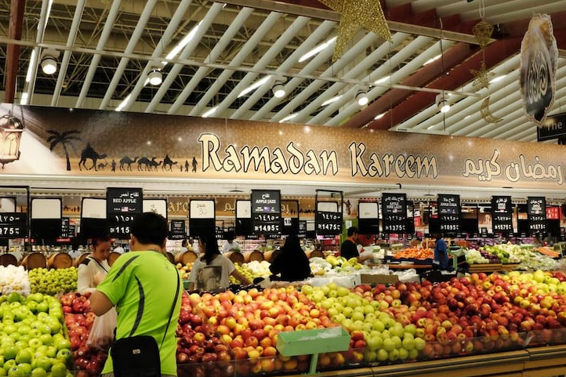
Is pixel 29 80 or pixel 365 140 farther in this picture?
pixel 29 80

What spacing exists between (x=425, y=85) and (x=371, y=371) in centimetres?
864

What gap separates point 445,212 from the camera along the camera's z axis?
8599mm

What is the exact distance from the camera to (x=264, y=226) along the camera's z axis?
24.2 feet

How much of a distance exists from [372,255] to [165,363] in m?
8.72

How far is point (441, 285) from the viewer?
211 inches

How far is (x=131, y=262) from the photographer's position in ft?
9.32

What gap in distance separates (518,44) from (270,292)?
21.7 feet

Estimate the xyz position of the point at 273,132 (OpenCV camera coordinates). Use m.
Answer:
(-0.12, -0.69, 6.42)

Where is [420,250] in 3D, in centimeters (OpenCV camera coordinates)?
(355, 160, 1366)

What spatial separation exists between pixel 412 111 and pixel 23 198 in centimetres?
874

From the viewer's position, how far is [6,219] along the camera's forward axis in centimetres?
633

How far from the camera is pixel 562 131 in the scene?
8.33 m

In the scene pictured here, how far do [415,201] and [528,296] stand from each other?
711 cm

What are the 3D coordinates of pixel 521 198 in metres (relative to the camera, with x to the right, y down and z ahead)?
(4.84, 0.21, 10.76)

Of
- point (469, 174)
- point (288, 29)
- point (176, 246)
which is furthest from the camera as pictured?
point (176, 246)

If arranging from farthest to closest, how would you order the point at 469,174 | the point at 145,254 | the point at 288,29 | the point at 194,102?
the point at 194,102 > the point at 288,29 > the point at 469,174 > the point at 145,254

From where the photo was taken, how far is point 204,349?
359 centimetres

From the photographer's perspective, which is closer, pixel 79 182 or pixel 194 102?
pixel 79 182

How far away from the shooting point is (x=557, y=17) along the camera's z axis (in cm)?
737

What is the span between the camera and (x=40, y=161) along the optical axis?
5.34m

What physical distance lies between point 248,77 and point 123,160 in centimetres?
679
